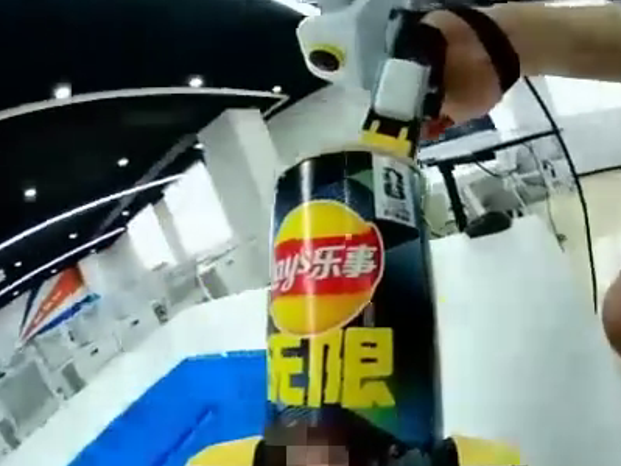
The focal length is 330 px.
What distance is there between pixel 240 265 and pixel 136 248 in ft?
13.236

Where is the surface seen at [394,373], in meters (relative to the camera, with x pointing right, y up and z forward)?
(0.023, -0.038, 0.081)

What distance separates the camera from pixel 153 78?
9.672 ft

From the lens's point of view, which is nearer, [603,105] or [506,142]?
[506,142]

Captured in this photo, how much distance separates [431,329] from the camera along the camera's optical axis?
9.1 centimetres

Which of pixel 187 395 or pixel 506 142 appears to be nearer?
pixel 187 395

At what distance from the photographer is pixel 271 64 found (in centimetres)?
386.5

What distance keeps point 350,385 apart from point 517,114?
4655mm

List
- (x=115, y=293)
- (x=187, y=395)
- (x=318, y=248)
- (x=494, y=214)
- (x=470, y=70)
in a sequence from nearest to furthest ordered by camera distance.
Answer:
(x=318, y=248)
(x=470, y=70)
(x=187, y=395)
(x=494, y=214)
(x=115, y=293)

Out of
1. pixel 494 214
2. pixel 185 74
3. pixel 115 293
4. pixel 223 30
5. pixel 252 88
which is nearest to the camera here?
pixel 494 214

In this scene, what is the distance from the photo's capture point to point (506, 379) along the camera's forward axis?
0.678 ft

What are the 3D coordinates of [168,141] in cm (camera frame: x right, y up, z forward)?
(-220.1, 146.5, 460.2)

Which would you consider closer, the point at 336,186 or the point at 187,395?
the point at 336,186

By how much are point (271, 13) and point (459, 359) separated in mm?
3523

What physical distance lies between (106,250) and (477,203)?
22.493 feet

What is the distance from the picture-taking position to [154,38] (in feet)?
7.715

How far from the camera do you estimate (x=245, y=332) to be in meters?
0.612

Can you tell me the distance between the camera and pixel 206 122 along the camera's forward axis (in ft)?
15.449

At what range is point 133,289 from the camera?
2.327 metres

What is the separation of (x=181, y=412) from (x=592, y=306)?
1.535 ft

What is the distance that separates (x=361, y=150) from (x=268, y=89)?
4947 millimetres

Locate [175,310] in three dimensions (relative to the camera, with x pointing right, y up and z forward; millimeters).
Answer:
(-1156, -610, 2536)

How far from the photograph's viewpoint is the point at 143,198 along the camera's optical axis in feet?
18.973
